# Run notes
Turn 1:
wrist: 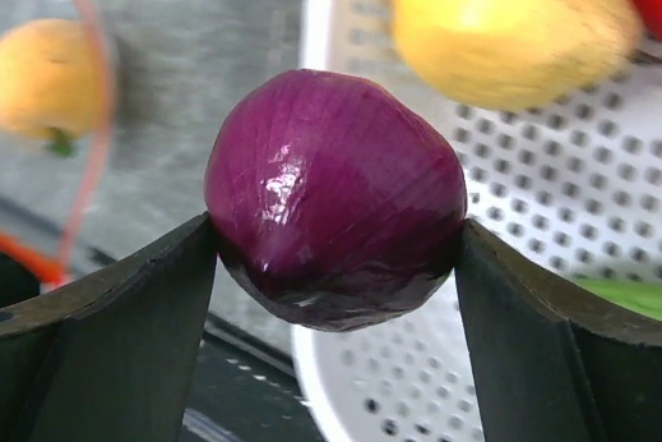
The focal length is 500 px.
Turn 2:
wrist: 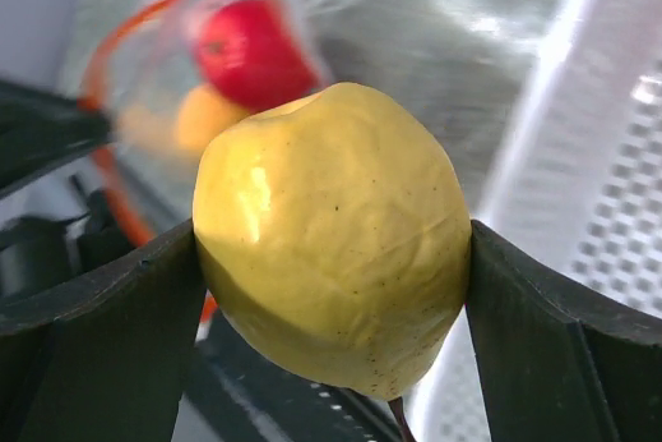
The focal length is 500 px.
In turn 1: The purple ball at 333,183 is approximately 3 inches in width.
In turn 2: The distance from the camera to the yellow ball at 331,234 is 4 inches.
